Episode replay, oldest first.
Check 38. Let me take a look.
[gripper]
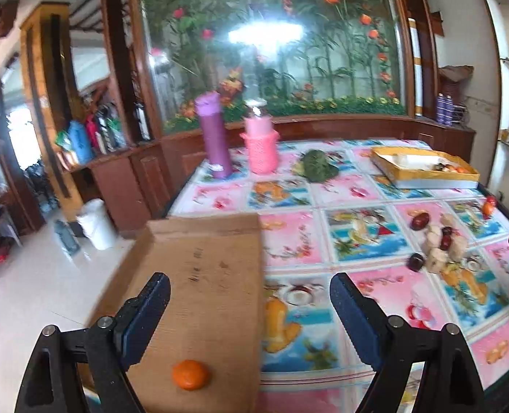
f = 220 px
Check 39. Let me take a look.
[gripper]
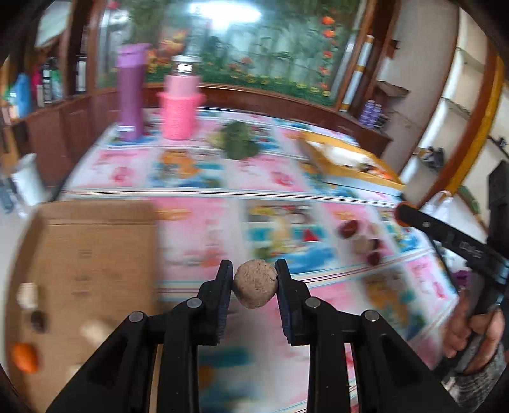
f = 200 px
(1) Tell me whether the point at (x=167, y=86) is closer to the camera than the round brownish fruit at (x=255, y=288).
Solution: no
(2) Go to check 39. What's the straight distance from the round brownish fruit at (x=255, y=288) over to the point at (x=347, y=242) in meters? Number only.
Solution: 0.237
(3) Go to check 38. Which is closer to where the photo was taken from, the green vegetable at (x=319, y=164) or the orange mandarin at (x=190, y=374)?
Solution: orange mandarin
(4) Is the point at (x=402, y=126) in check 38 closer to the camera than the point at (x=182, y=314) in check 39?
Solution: no
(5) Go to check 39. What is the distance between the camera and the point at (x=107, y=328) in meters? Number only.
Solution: 0.124
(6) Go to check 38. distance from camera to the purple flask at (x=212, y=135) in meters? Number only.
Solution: 0.533
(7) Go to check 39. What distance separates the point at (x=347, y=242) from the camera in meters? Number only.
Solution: 0.284
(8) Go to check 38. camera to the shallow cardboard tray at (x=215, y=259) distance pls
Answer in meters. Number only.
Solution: 0.324
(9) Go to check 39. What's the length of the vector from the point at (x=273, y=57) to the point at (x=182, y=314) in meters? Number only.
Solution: 1.459
